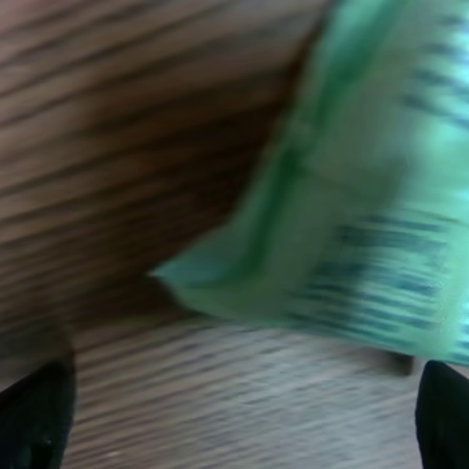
- How far is the fingertip position from the teal packet at (437, 235)? [m] Number only.
= 0.054
